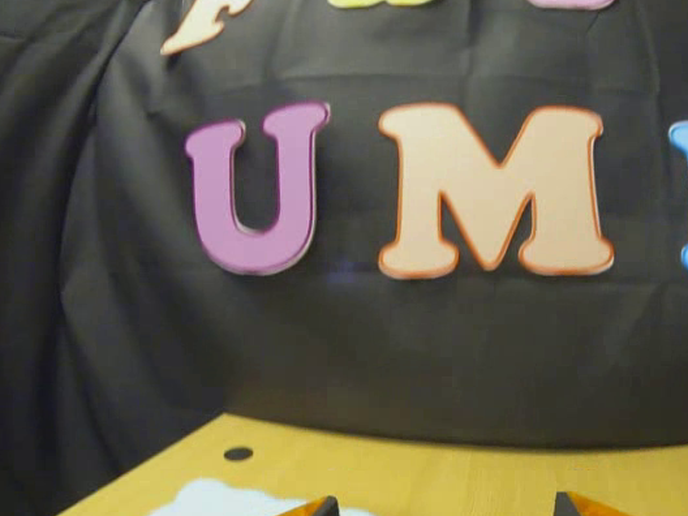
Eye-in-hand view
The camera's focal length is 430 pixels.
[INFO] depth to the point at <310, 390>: 0.705 meters
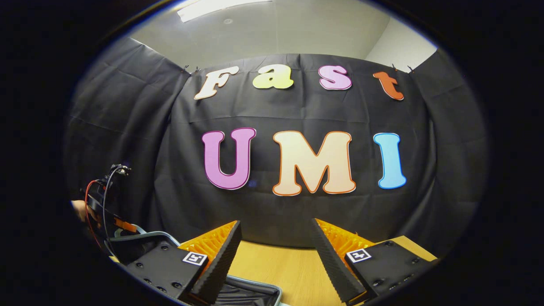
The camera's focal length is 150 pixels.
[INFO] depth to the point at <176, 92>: 0.855 meters
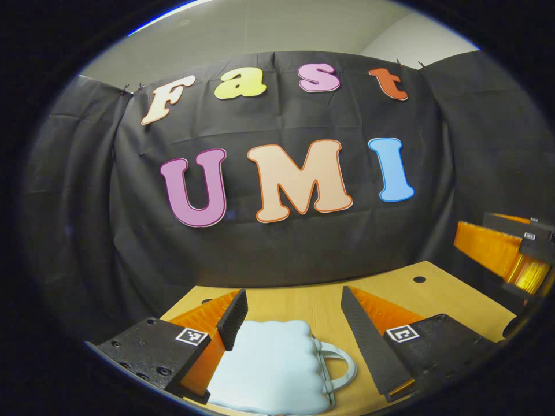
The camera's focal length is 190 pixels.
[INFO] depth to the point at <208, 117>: 0.633 meters
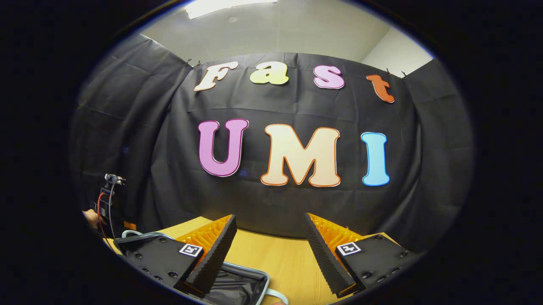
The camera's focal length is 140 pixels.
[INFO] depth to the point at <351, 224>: 0.544 meters
